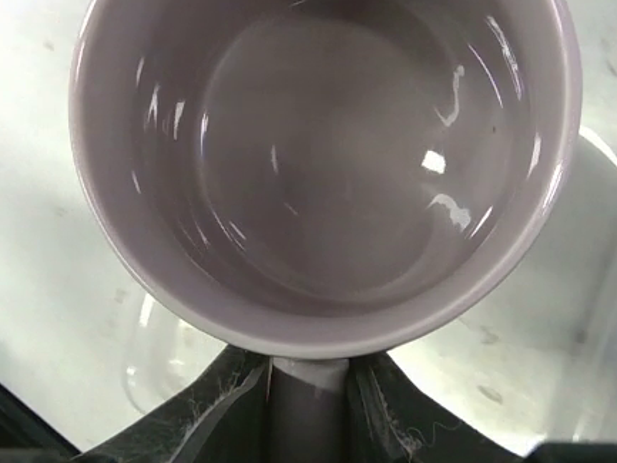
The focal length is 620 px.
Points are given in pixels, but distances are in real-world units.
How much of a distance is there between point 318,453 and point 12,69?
0.44 metres

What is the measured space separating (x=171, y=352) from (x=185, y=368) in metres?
0.01

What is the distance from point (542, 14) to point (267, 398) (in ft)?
0.28

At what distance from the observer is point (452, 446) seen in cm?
7.8

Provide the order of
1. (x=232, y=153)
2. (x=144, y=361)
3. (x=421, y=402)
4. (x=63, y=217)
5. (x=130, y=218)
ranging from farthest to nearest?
(x=63, y=217)
(x=144, y=361)
(x=232, y=153)
(x=130, y=218)
(x=421, y=402)

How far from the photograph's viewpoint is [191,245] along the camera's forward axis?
0.13m

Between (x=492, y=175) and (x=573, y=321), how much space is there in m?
0.14

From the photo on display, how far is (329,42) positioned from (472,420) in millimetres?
186

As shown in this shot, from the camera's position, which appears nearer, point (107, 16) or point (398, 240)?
point (107, 16)

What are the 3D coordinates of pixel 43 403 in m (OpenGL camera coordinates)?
(-0.183, -0.119, -0.421)

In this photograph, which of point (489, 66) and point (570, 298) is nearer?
point (489, 66)

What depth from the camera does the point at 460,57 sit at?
0.428 feet

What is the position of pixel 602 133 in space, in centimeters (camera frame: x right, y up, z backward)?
(11.6, 3.9, -24.4)

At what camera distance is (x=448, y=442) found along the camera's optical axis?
0.262 ft

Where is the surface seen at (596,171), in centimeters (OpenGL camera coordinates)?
(11.4, 2.3, -24.4)

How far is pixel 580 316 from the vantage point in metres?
0.24

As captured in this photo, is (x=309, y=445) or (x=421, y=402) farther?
(x=309, y=445)

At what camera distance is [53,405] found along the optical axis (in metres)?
0.41

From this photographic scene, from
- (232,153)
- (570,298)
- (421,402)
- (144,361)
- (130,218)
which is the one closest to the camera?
(421,402)

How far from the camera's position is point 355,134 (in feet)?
0.46

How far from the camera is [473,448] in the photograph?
0.08 m

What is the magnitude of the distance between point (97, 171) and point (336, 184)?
51mm

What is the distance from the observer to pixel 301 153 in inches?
5.58
